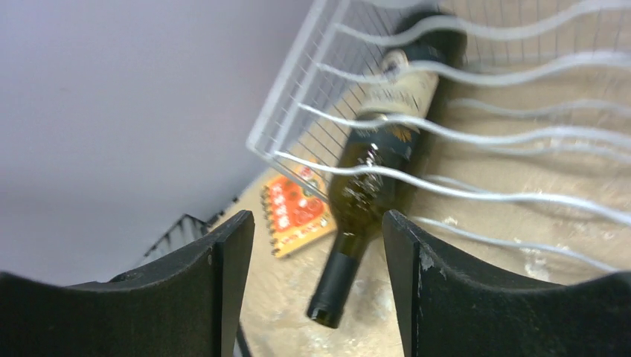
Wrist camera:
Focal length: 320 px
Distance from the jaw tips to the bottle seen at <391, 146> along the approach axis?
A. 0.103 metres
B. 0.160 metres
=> A
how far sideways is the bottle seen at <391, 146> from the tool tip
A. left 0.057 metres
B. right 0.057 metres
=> B
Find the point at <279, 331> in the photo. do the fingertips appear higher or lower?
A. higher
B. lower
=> A
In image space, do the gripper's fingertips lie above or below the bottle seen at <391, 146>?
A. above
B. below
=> B
